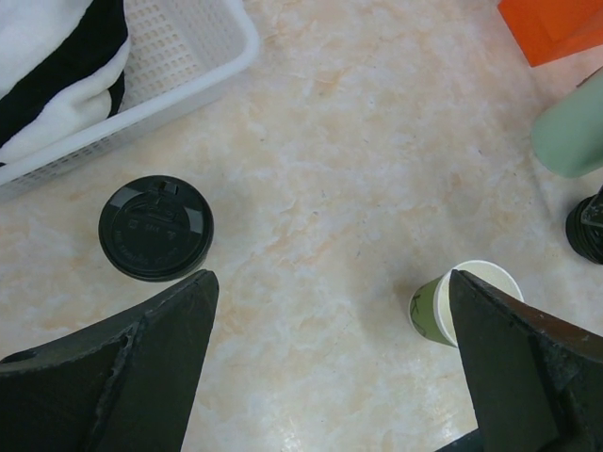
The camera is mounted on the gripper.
(1) With the photo rotated by one half turn, is the black lid at (x=156, y=220) to the left or right of the cup at (x=429, y=314)?
Solution: right
(2) If the cup at (x=429, y=314) and the black lid at (x=156, y=220) were swept leftward together in the camera's view, which of the cup at (x=429, y=314) or the black lid at (x=156, y=220) would be at the back, liable to be bumped from behind?
Solution: the cup
(3) If the picture were mirrored top-to-bottom, would the black lid at (x=156, y=220) then sit nearer the top edge than the cup at (x=429, y=314)?
Solution: no
